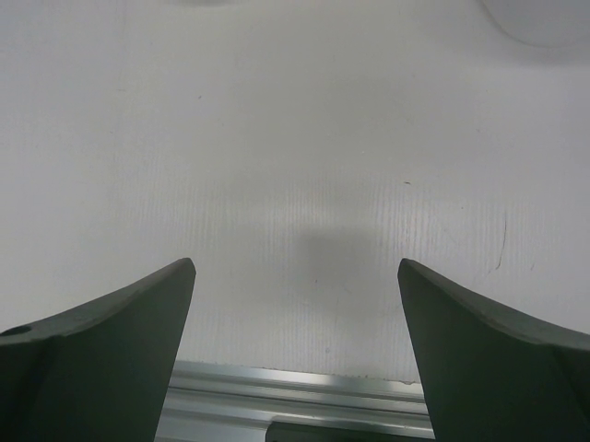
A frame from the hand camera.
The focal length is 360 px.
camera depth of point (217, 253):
348 millimeters.
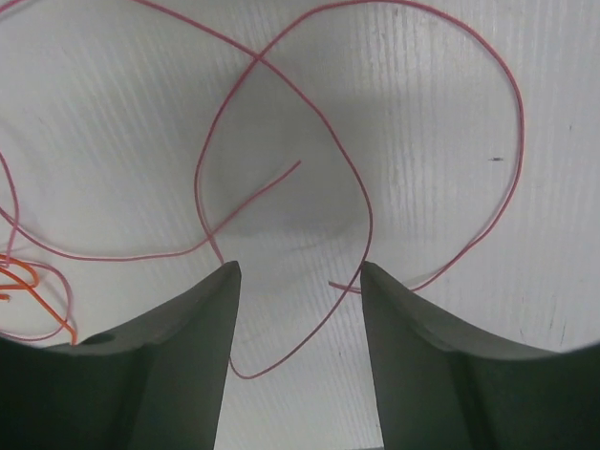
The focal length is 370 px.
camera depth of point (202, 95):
141 millimeters.
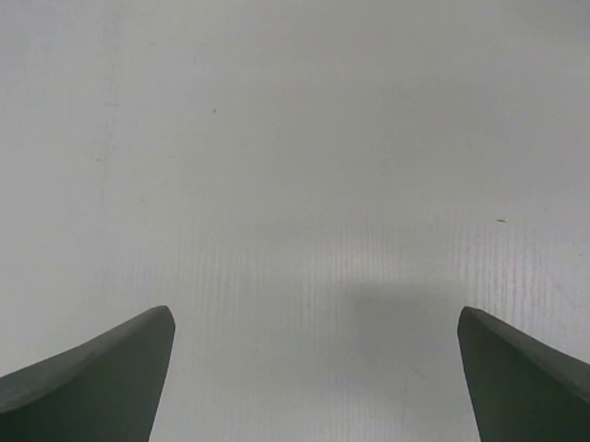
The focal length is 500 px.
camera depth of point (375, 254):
334 millimeters.
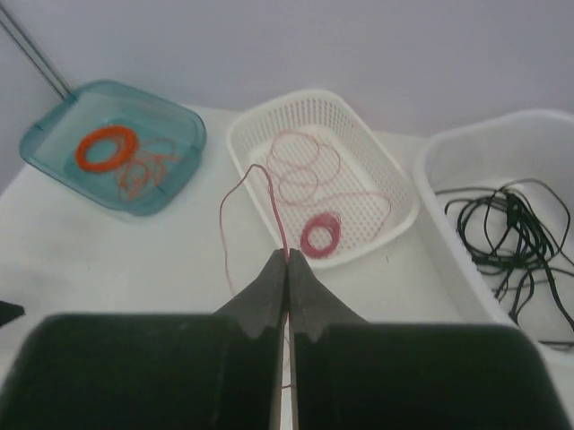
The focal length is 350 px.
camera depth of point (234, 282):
594 millimeters.
